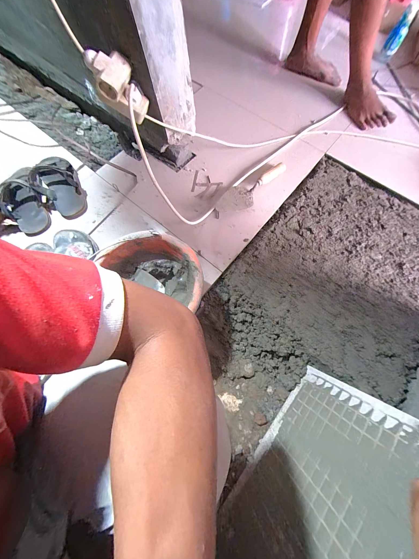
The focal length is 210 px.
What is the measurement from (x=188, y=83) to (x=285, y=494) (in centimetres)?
96.0

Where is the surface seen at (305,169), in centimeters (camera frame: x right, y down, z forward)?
(33.8, -39.2, 70.3)

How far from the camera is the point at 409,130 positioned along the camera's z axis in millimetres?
664

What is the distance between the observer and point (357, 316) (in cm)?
56.8

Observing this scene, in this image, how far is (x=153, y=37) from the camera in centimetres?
43.8

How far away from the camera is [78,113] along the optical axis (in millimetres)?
868

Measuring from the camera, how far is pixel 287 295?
0.606 m

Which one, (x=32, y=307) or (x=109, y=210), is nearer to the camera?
(x=32, y=307)

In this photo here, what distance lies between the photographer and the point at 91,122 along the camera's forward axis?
0.847 meters

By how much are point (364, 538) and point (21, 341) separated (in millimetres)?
484

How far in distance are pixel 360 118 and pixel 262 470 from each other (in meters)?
1.090

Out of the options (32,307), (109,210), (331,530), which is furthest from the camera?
(109,210)

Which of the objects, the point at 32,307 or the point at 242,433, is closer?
the point at 32,307

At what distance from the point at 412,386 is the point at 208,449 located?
0.632 meters

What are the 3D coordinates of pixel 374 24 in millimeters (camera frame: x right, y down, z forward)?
(476, -734, 527)

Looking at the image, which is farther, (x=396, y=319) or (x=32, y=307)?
(x=396, y=319)

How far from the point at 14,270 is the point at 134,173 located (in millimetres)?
696

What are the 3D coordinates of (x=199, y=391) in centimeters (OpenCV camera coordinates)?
(-0.8, 9.5, 19.6)

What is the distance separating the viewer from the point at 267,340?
0.596 m

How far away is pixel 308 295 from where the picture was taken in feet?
1.988

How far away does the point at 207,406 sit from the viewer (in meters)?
0.194

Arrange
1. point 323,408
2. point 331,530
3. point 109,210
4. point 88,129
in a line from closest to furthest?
point 331,530
point 323,408
point 109,210
point 88,129

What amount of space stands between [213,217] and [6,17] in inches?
35.68
